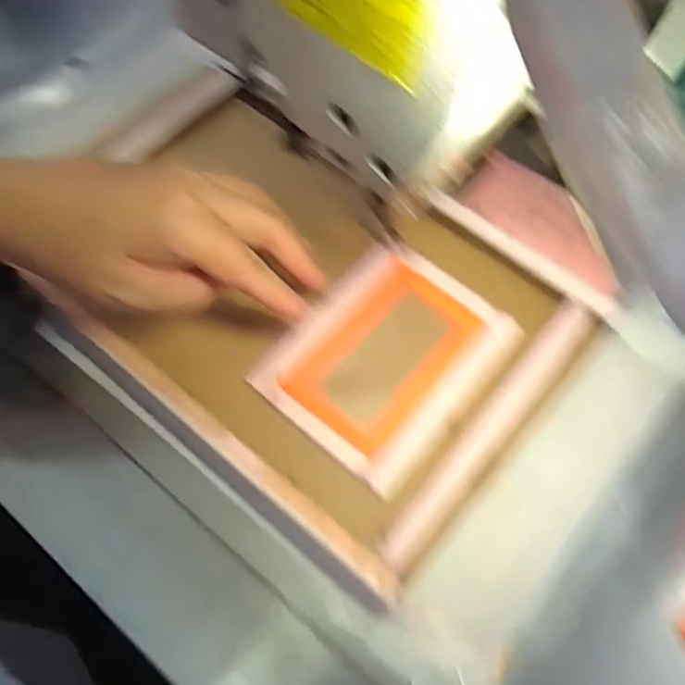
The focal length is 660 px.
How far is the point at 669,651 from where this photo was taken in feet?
0.967

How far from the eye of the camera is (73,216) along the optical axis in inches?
10.72

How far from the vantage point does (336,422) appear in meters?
0.338

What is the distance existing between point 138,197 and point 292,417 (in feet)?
0.431

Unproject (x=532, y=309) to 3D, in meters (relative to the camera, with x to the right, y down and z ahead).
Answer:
(0.107, -0.018, 0.371)

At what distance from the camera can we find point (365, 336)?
1.181 ft

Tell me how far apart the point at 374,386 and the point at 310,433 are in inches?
1.67

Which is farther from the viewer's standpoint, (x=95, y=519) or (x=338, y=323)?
(x=338, y=323)

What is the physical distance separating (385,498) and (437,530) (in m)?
0.028

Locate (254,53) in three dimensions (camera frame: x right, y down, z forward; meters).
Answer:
(-0.037, -0.120, 0.274)

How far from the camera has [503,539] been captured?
1.034ft

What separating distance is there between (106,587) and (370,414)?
14.8 centimetres

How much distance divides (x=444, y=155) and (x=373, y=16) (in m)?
0.056

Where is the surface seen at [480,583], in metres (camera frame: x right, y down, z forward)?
(0.064, 0.112, 0.307)

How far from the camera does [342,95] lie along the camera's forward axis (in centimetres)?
24.3

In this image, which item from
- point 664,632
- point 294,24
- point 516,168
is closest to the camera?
point 294,24

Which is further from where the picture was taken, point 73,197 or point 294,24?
point 73,197

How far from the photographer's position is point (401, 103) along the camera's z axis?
22.7 cm

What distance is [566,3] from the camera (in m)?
0.151

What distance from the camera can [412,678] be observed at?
0.284 meters

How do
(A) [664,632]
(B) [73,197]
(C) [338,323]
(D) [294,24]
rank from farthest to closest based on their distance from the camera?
(C) [338,323], (A) [664,632], (B) [73,197], (D) [294,24]
